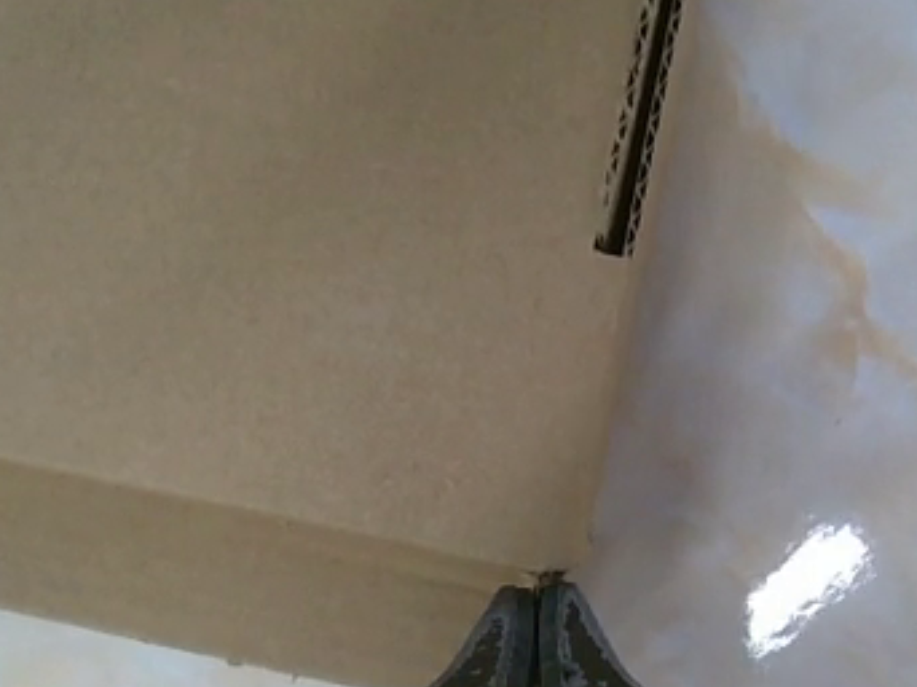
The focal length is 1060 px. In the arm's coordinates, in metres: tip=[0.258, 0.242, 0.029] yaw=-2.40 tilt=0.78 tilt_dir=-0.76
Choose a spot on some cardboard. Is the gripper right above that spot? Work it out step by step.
Cardboard: pixel (164, 191)
Spot straight below the gripper: (546, 582)
Error right in the picture ≈ -0.056 m
Error up in the picture ≈ 0.058 m
Picture right, in the arm's axes = (cos(yaw), sin(yaw)) = (cos(-2.40), sin(-2.40)) = (-0.737, -0.675)
Picture up, in the arm's axes = (-sin(yaw), cos(yaw)) = (0.675, -0.737)
Move = error right × picture right + error up × picture up = -0.056 × (-0.737, -0.675) + 0.058 × (0.675, -0.737) = (0.080, -0.005) m
New position = tip + move = (0.258, 0.242) + (0.080, -0.005) = (0.338, 0.237) m
Distance to move = √(0.080² + (-0.005)²) = 0.080 m
Lined up (within 0.02 m)? 0.080 ≥ 0.02, so no
